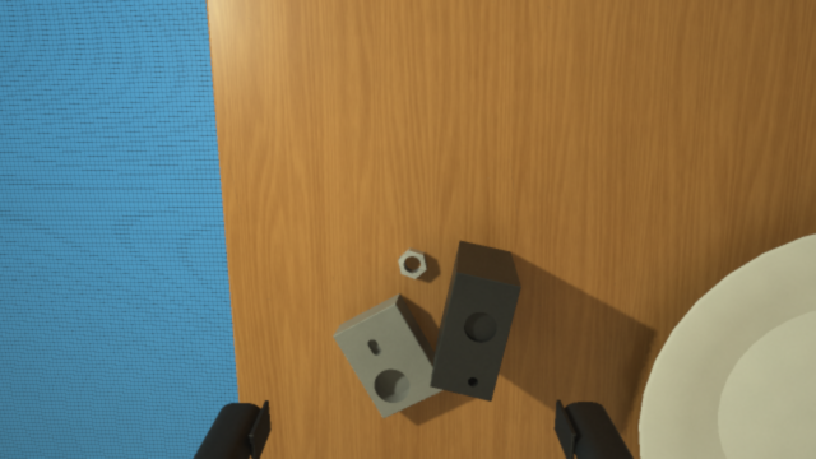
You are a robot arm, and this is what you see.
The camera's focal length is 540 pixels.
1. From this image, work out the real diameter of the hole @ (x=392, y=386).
23 millimeters
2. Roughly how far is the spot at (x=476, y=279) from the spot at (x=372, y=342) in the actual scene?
105 millimeters
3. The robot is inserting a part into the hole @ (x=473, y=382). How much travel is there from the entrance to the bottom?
5 millimeters
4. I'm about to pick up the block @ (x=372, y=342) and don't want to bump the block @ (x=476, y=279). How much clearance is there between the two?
9 millimeters
